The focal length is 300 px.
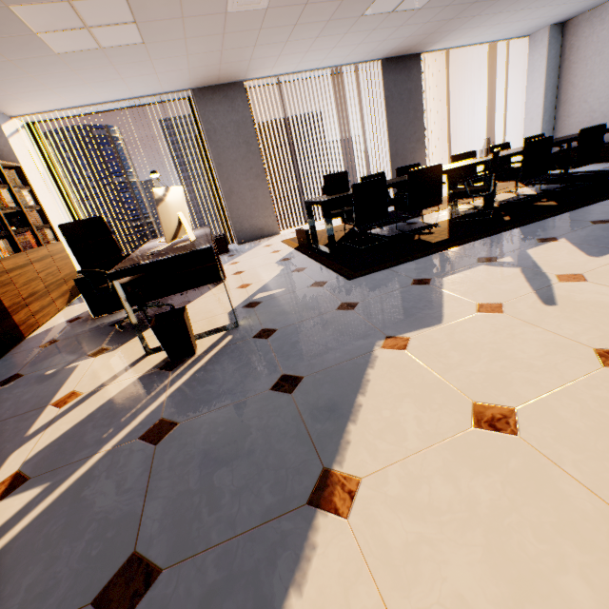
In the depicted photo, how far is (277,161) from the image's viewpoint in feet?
195

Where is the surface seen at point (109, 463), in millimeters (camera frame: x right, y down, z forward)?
(-981, 804, 1535)

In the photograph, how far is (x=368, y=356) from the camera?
6.27 feet

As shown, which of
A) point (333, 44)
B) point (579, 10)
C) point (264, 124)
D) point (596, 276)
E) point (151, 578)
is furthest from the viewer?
point (264, 124)

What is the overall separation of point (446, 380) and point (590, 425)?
1.80ft

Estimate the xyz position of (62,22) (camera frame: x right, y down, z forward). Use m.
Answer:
(-2.44, -2.84, 3.07)

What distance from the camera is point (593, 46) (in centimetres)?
657

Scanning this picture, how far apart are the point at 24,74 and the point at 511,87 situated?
10.3 meters

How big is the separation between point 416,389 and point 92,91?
6395 millimetres

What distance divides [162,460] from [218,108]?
6452mm

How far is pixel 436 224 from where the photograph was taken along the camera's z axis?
15.4ft

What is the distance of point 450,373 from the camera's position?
162 cm

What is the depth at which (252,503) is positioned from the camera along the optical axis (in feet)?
3.88

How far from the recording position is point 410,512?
104 centimetres

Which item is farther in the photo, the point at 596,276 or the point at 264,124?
the point at 264,124

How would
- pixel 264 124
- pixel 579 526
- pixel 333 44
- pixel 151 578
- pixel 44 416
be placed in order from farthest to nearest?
1. pixel 264 124
2. pixel 333 44
3. pixel 44 416
4. pixel 151 578
5. pixel 579 526

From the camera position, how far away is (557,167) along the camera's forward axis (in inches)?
196

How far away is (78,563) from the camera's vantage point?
111 centimetres

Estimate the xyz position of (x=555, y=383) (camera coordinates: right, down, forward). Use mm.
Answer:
(1161, 364, 1410)

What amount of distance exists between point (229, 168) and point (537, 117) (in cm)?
775

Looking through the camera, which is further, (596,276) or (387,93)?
(387,93)

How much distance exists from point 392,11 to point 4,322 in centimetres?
661

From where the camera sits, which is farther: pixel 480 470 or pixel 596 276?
pixel 596 276
